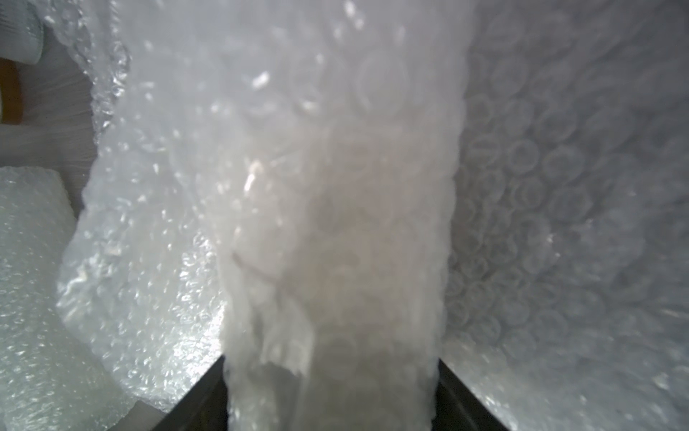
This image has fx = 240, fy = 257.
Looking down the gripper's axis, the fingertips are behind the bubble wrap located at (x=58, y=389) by 67 millimetres.
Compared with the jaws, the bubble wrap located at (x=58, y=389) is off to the left.
